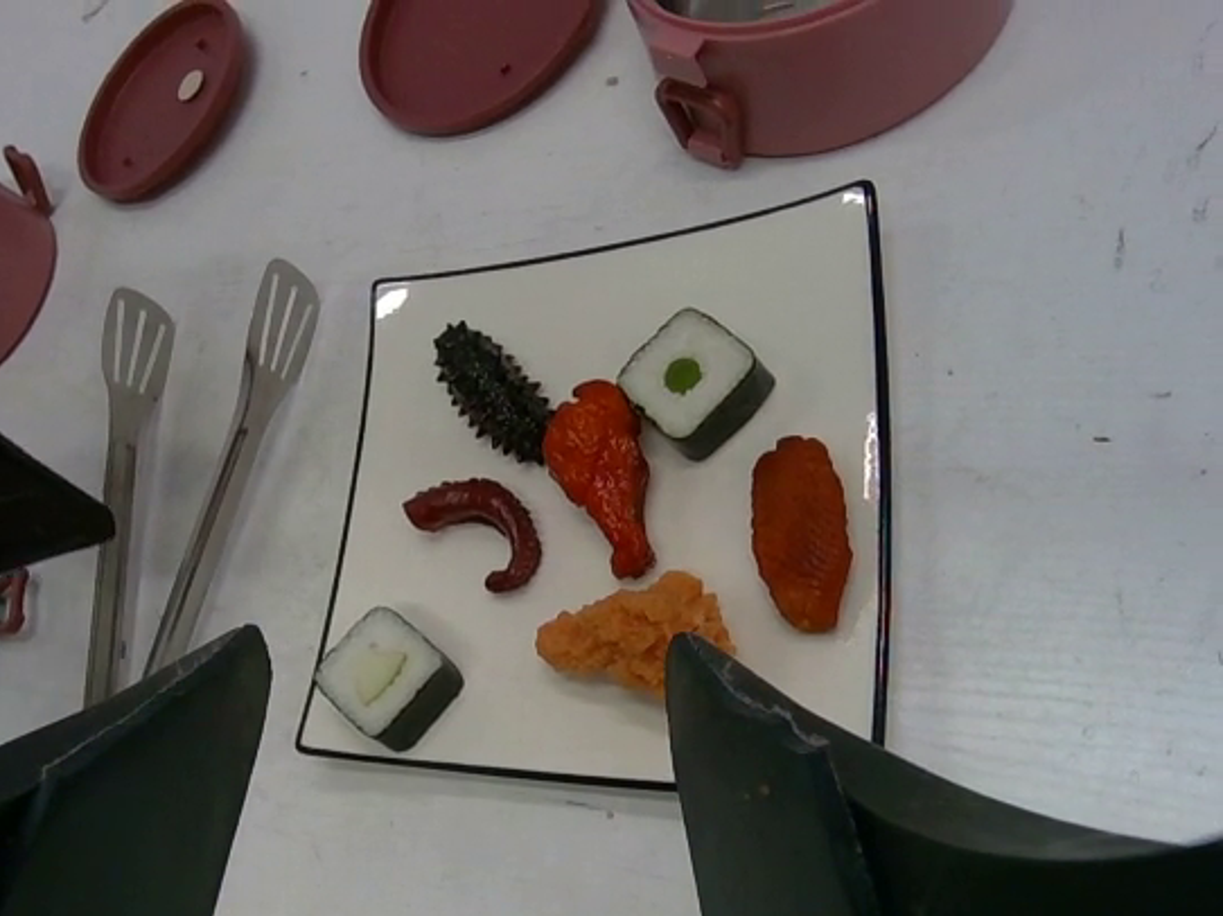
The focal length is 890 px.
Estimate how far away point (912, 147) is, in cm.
33.6
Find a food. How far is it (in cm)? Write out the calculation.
Pixel: (693, 382)
Edge pixels: (653, 338), (740, 426)
Size in the image = √((740 - 653)² + (426 - 338)²) = 124 px
Real size ≈ 4.6 cm
Distance = focal length · real size / size in the image = 890 · 4.6 / 124 = 33.0 cm
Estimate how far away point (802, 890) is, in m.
0.09
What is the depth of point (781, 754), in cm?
9.4
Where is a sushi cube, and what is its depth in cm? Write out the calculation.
Pixel: (389, 677)
Edge pixels: (343, 639), (435, 723)
Size in the image = √((435 - 343)² + (723 - 639)²) = 125 px
Real size ≈ 4.7 cm
Distance = focal length · real size / size in the image = 890 · 4.7 / 125 = 33.5 cm
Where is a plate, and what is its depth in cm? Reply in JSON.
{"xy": [788, 276], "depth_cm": 34.1}
